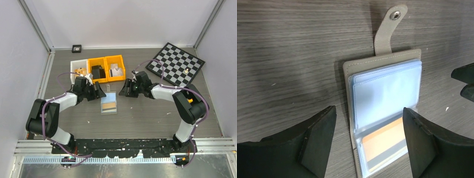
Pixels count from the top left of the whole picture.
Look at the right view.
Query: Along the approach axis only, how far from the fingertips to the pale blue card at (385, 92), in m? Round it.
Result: Still 0.03 m.
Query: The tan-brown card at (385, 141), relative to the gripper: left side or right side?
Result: Looks like right.
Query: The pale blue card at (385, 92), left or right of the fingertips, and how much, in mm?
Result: My estimate is 19 mm to the right.
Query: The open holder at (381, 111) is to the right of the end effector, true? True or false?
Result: true
